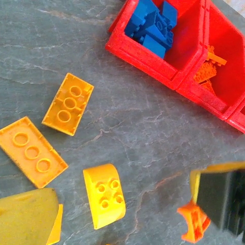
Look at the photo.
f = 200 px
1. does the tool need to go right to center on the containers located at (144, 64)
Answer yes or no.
No
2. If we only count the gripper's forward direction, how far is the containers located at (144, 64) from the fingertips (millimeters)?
215mm
